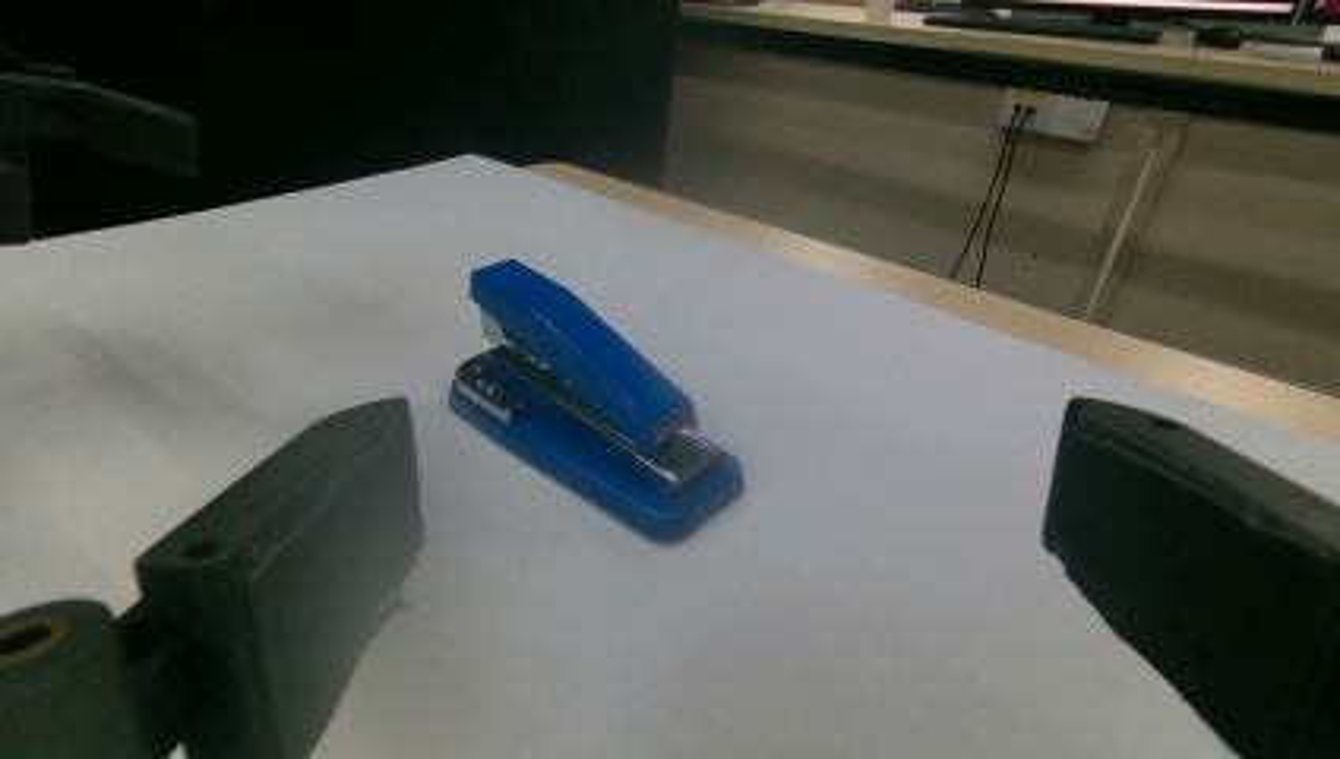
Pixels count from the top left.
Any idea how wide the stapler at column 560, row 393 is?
roughly 5.8 centimeters

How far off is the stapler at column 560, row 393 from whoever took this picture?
roughly 27.3 centimeters

